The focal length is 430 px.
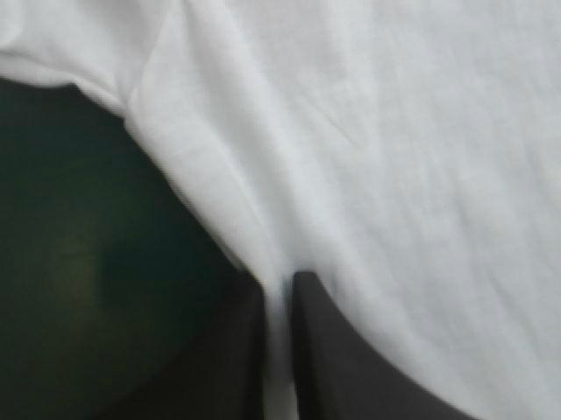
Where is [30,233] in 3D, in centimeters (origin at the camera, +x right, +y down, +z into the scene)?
(-6.2, 1.1, 11.1)

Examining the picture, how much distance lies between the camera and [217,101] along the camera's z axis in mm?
114

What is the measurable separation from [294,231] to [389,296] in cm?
3.1

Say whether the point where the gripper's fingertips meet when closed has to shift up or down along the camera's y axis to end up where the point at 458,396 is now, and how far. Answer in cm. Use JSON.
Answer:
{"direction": "down", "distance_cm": 2.6}

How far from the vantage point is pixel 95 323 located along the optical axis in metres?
0.114

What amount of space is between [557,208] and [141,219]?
10.9 centimetres

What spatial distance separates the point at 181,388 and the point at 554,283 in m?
0.104

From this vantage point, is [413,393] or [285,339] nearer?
[413,393]

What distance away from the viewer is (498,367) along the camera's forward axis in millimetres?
119

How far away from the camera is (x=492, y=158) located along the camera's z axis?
0.390ft

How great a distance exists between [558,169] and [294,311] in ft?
0.261

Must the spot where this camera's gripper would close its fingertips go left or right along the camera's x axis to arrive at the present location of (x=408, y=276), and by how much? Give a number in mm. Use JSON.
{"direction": "right", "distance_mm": 34}

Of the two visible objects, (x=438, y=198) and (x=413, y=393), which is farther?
(x=438, y=198)

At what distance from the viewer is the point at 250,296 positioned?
0.325ft

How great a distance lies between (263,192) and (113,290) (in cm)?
4.6

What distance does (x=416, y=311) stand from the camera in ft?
0.388

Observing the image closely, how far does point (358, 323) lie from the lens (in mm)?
118

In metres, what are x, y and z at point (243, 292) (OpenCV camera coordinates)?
(-0.008, 0.024, 0.101)

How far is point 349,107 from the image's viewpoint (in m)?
0.118

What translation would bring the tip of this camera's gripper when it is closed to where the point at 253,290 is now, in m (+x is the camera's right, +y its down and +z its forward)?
(-0.007, -0.007, -0.018)

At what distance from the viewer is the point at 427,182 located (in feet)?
0.387

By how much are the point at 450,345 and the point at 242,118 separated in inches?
3.28

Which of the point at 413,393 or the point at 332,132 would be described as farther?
the point at 332,132

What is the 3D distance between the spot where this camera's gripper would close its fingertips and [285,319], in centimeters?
0.7

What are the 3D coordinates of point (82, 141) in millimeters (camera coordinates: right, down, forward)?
(-48, -12, 109)
